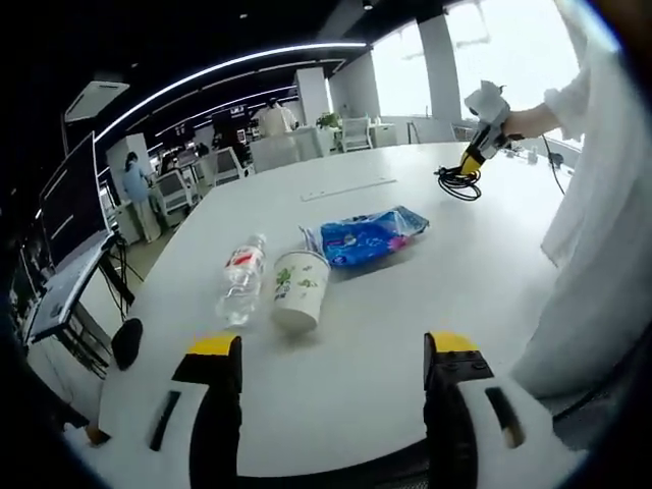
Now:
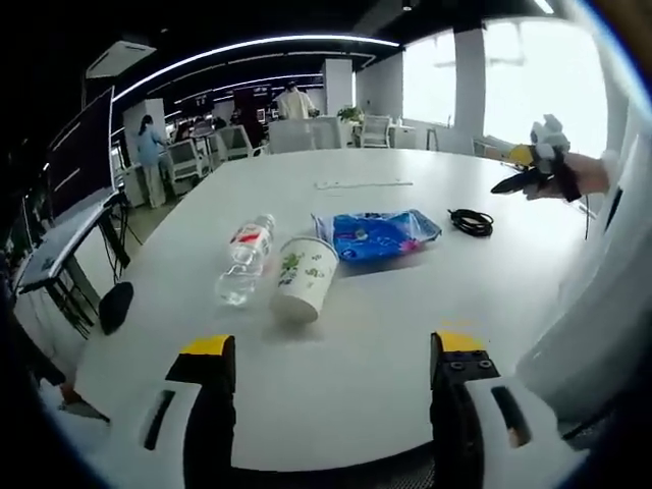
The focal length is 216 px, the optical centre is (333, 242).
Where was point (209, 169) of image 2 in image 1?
[198, 197]
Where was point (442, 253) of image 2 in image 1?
[432, 243]
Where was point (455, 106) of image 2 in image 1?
[431, 95]
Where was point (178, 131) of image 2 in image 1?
[163, 164]
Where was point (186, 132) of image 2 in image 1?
[171, 163]
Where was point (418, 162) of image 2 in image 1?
[400, 158]
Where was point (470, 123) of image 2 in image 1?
[447, 110]
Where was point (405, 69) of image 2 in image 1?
[376, 68]
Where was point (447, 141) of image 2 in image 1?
[428, 131]
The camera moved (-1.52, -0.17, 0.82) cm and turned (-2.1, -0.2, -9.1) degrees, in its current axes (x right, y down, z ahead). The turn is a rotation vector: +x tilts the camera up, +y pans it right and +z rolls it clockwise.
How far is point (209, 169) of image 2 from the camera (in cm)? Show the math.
Same point in image 1: (198, 197)
Lens distortion: too large to triangulate
Depth by eye ≈ 275.0 cm
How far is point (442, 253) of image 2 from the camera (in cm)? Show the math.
Same point in image 1: (432, 243)
Lens distortion: too large to triangulate
Depth by eye ≈ 32.8 cm
